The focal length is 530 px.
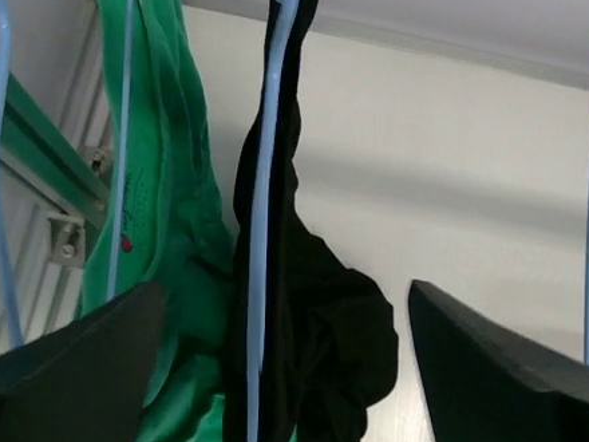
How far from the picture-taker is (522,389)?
0.251 feet

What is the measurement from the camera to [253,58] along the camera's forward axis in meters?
0.608

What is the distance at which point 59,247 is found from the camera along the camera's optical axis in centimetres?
48.1

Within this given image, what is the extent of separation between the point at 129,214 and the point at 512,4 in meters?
0.481

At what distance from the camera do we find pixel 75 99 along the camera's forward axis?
572mm

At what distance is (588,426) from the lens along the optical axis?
6.0 centimetres

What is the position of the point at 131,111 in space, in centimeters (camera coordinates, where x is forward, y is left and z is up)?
(33.0, 10.2, 6.8)

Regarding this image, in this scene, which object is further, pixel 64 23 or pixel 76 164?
pixel 64 23

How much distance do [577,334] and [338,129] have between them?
0.345 meters

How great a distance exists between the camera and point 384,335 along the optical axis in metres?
0.499

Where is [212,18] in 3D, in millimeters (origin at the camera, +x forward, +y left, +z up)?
(616, 97, 237)

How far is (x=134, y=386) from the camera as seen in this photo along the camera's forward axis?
0.123 meters

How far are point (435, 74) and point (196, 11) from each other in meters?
0.292

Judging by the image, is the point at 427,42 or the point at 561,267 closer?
the point at 561,267

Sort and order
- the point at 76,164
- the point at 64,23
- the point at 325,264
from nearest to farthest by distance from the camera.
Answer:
the point at 76,164 < the point at 325,264 < the point at 64,23

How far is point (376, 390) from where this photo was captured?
0.489m

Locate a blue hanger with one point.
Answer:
[267,168]

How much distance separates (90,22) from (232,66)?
6.97 inches
